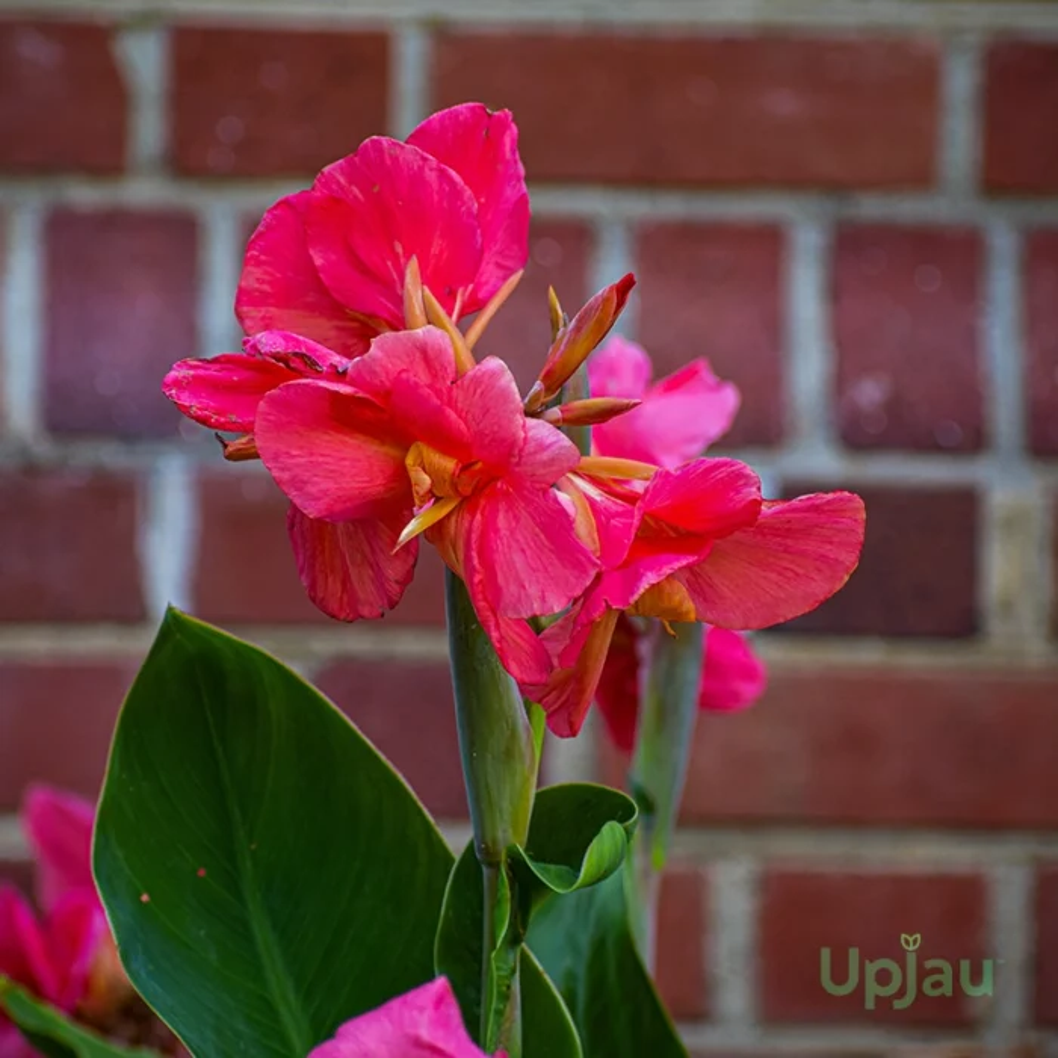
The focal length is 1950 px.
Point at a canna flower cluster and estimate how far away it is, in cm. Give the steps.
Location: (479, 442)
Edges: (250, 242), (776, 623)
Apparent size = √((776 − 250)² + (623 − 242)²) = 649 px
Real size ≈ 18.9 cm
Depth = focal length × real size / apparent size = 1950 × 18.9 / 649 = 56.8 cm
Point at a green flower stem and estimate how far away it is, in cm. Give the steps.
Location: (490, 792)
Edges: (449, 570), (513, 1055)
Apparent size = √((513 − 449)² + (1055 − 570)²) = 489 px
Real size ≈ 14.6 cm
Depth = focal length × real size / apparent size = 1950 × 14.6 / 489 = 58.2 cm
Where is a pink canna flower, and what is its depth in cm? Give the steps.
Location: (434, 481)
Edges: (295, 381), (579, 593)
Apparent size = √((579 − 295)² + (593 − 381)²) = 354 px
Real size ≈ 9.9 cm
Depth = focal length × real size / apparent size = 1950 × 9.9 / 354 = 54.5 cm
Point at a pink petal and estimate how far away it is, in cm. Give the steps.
Location: (487, 183)
Edges: (463, 103), (508, 275)
Apparent size = √((508 − 463)² + (275 − 103)²) = 178 px
Real size ≈ 5.5 cm
Depth = focal length × real size / apparent size = 1950 × 5.5 / 178 = 60.3 cm
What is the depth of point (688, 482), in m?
0.548
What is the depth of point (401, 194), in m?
0.588
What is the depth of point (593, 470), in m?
0.601
